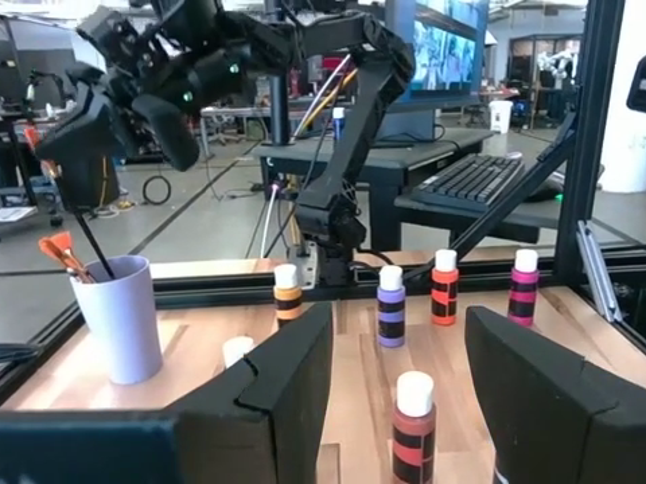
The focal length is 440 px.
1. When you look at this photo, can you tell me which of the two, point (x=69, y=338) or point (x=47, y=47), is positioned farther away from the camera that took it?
Point (x=47, y=47).
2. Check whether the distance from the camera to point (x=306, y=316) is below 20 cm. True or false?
True.
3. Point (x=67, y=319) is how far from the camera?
Approx. 62.6 cm.
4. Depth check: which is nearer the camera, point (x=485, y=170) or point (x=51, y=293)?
Point (x=485, y=170).
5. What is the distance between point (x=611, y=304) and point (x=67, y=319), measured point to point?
Approx. 74.2 cm.
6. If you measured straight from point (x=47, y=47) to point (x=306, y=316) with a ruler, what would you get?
Approx. 510.7 cm.
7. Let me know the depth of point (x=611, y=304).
Approx. 55.3 cm.
